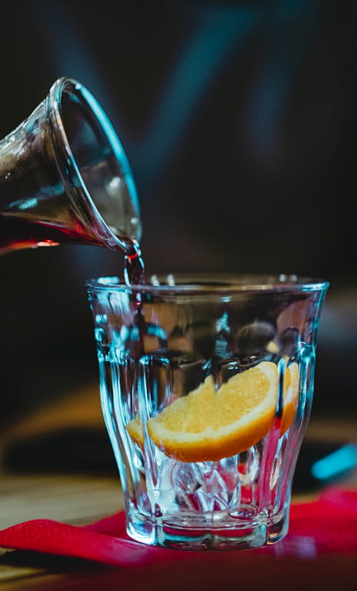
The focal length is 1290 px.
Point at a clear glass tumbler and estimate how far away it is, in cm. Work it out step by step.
Location: (206, 401)
Edges: (204, 547), (208, 277)
Size in pixels = sqrt((208 - 204)**2 + (547 - 277)**2) = 270 px
Real size ~ 9.2 cm
Distance from the camera = focal length * real size / size in pixels = 1290 * 9.2 / 270 = 44.0 cm
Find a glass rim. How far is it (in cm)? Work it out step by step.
Location: (209, 284)
Edges: (85, 284), (329, 284)
Size in pixels = 329 - 85 = 244 px
Real size ~ 9.2 cm
Distance from the camera = focal length * real size / size in pixels = 1290 * 9.2 / 244 = 48.6 cm
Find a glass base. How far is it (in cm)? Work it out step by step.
Location: (208, 531)
Edges: (126, 529), (286, 531)
Size in pixels = sqrt((286 - 126)**2 + (531 - 529)**2) = 160 px
Real size ~ 5.5 cm
Distance from the camera = focal length * real size / size in pixels = 1290 * 5.5 / 160 = 44.3 cm
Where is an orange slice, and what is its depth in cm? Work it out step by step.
Location: (216, 417)
Edges: (139, 443), (276, 391)
Size in pixels = sqrt((276 - 139)**2 + (443 - 391)**2) = 147 px
Real size ~ 4.9 cm
Distance from the camera = focal length * real size / size in pixels = 1290 * 4.9 / 147 = 43.0 cm
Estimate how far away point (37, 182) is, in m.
0.46
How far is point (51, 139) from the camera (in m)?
0.46
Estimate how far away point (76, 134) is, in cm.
53.1
